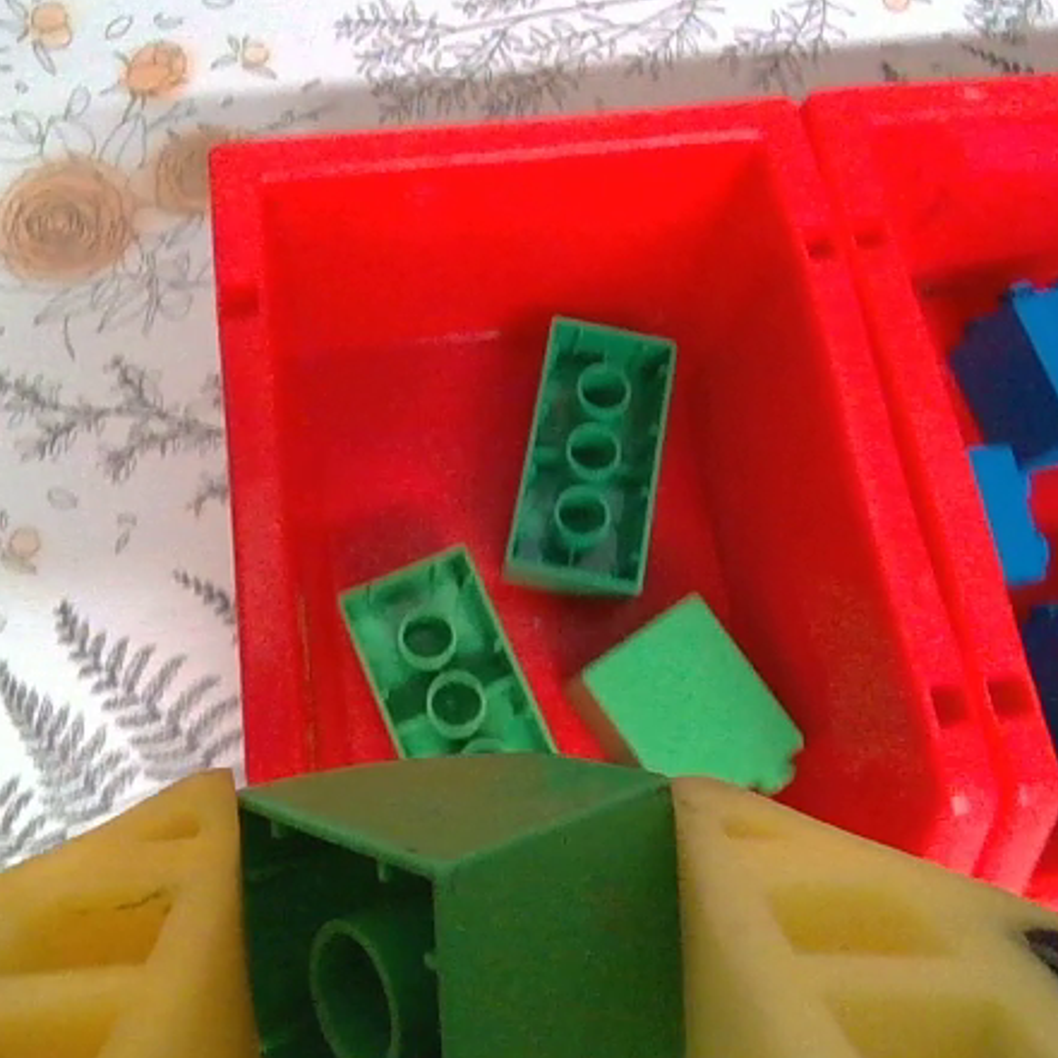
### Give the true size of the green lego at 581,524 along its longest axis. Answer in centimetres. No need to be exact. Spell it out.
seven centimetres

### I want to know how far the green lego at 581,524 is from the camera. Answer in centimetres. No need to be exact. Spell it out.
twenty-two centimetres

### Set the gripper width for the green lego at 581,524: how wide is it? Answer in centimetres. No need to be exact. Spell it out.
three centimetres

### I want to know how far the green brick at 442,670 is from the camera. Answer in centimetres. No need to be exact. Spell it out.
twenty-one centimetres

